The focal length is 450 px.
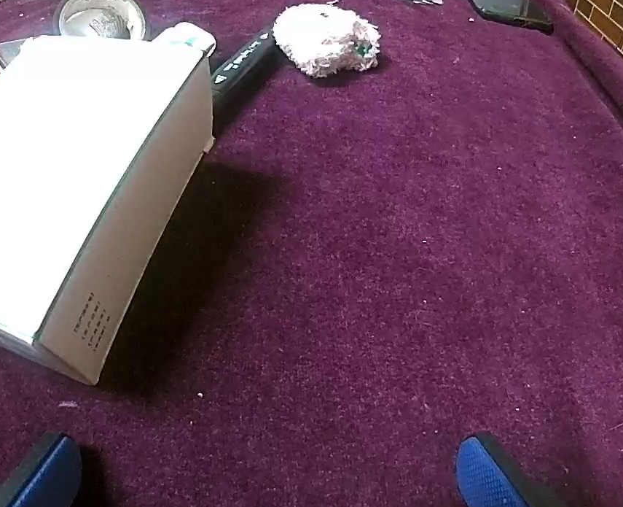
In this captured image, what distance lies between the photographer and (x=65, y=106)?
11.2cm

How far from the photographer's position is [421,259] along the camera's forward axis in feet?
0.50

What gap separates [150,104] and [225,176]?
5.9cm

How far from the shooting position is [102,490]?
0.312 ft

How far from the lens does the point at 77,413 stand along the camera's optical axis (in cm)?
10.7

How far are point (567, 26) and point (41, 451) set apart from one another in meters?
0.45

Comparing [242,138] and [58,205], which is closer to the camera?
[58,205]

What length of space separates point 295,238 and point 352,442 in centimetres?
7.2

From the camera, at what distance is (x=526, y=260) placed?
157 millimetres

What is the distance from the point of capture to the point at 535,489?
77 millimetres

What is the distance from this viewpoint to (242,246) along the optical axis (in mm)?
150

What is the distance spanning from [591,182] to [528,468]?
15.3 cm

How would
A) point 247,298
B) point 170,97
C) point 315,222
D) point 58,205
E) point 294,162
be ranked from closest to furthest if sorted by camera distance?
point 58,205, point 170,97, point 247,298, point 315,222, point 294,162

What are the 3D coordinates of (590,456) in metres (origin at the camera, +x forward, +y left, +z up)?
(0.109, -0.089, -0.059)

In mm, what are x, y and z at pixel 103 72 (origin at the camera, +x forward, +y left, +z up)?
(120, 62, 58)

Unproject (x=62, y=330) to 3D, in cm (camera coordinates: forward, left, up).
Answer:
(8.8, 5.6, -1.6)

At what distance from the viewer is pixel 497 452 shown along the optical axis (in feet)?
0.30

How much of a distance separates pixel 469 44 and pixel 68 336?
1.021 ft

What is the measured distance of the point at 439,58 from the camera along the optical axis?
0.26 metres

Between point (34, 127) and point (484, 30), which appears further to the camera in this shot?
point (484, 30)

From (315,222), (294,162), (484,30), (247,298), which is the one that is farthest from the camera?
(484,30)

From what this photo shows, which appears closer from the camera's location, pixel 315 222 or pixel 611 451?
pixel 611 451

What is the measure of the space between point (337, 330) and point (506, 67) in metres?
0.24
